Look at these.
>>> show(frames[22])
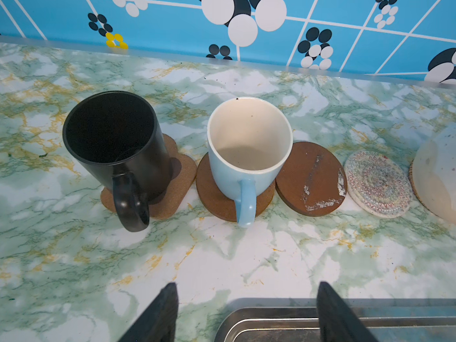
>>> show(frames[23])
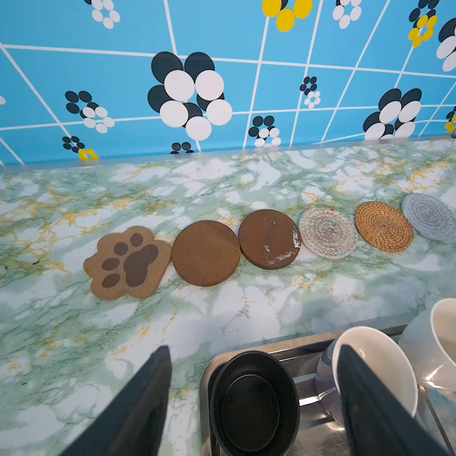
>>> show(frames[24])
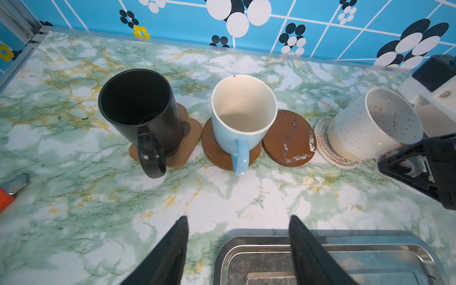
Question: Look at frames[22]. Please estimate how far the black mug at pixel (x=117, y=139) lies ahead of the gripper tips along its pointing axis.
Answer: 186 millimetres from the fingertips.

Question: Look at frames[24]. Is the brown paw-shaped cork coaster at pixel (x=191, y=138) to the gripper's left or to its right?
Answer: The brown paw-shaped cork coaster at pixel (x=191, y=138)? left.

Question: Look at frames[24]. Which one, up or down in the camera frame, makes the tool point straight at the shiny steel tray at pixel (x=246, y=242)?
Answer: Nudge it down.

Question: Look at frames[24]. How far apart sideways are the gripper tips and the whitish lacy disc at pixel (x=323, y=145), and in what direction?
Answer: Looks like 169 millimetres to the right.

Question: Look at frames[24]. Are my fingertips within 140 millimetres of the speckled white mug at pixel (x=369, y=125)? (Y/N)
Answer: N

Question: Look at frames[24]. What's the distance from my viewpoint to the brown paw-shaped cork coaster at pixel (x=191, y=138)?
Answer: About 283 millimetres from the camera.

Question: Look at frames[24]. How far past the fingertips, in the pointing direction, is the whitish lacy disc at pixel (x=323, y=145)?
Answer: The whitish lacy disc at pixel (x=323, y=145) is 204 millimetres ahead.

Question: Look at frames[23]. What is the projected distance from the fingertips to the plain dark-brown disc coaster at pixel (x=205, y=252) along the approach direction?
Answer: The plain dark-brown disc coaster at pixel (x=205, y=252): 280 millimetres.

